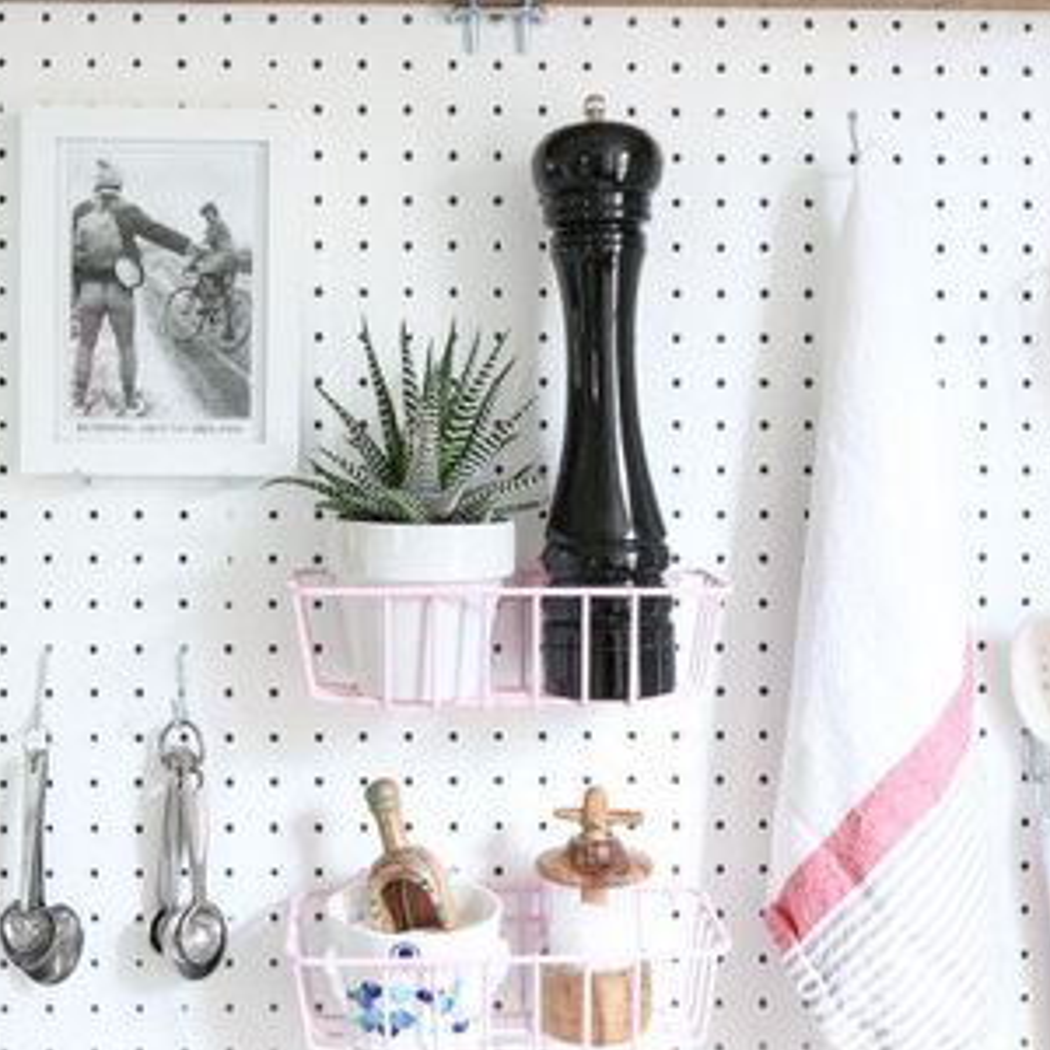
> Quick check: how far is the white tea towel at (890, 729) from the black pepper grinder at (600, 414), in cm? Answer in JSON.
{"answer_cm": 23.5}
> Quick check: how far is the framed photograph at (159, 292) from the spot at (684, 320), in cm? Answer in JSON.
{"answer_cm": 30.4}
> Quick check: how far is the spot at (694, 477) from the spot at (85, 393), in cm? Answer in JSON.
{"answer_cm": 35.5}
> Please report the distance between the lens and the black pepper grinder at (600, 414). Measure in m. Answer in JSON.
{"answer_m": 0.972}
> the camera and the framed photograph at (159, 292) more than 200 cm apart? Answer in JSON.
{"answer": false}
